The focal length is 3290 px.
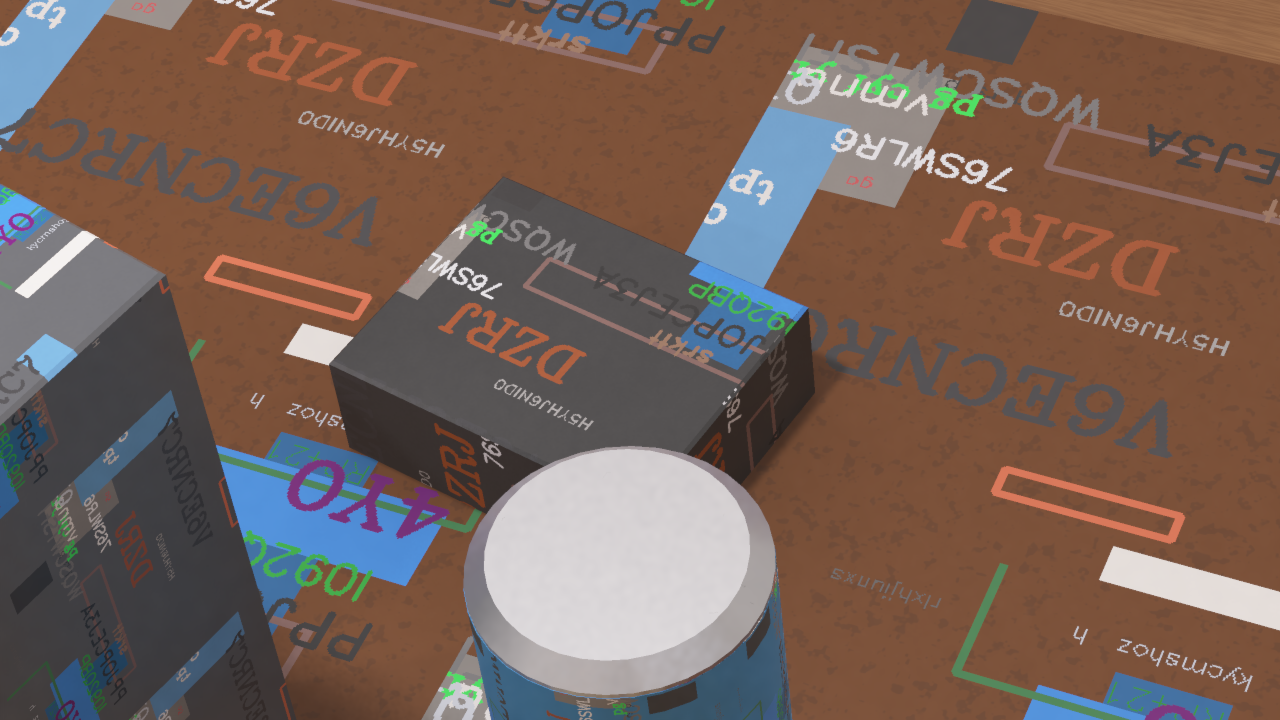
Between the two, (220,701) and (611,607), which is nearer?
(611,607)

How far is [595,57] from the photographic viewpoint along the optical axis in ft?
2.72

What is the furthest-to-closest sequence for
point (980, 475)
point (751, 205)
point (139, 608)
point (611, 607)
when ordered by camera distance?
point (751, 205)
point (980, 475)
point (139, 608)
point (611, 607)

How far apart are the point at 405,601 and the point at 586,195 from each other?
0.13m

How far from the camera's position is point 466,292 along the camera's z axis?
738mm

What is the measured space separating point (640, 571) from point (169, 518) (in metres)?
0.09

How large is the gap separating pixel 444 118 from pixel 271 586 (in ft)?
0.49

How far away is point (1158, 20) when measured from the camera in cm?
206.9

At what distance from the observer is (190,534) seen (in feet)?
1.93

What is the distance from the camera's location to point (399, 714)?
70.1 cm

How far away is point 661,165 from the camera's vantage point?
0.80 metres

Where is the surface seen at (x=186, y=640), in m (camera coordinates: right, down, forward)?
(-0.083, 0.051, 0.602)

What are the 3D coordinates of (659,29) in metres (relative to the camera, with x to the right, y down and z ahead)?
(0.005, -0.084, 0.834)

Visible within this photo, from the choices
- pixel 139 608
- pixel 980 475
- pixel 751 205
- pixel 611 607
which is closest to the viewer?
pixel 611 607

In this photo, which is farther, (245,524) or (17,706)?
(245,524)

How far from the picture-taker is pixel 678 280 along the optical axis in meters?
0.73

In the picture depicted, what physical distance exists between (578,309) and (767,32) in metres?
0.13

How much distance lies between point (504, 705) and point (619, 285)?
193mm

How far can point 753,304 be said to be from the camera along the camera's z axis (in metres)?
0.73

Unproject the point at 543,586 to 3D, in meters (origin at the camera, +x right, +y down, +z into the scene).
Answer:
(-0.016, 0.038, 0.550)

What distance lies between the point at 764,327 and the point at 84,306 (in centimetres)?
21.4

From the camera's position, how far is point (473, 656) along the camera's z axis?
0.71 metres

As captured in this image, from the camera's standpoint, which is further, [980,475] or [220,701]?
[980,475]
